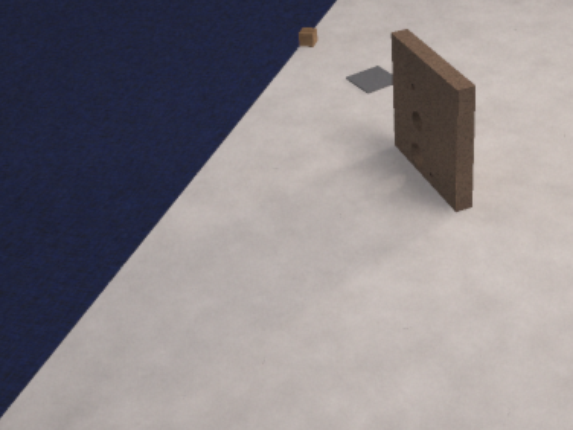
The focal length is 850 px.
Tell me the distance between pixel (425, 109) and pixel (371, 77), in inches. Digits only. 12
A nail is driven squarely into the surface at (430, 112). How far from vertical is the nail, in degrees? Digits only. 89
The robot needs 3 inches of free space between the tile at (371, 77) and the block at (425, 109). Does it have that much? Yep.
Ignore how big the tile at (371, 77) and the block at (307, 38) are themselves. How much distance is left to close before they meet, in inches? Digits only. 5
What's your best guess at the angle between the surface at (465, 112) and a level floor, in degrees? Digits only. 90
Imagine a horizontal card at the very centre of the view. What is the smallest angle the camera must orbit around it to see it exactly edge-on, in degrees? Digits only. 37
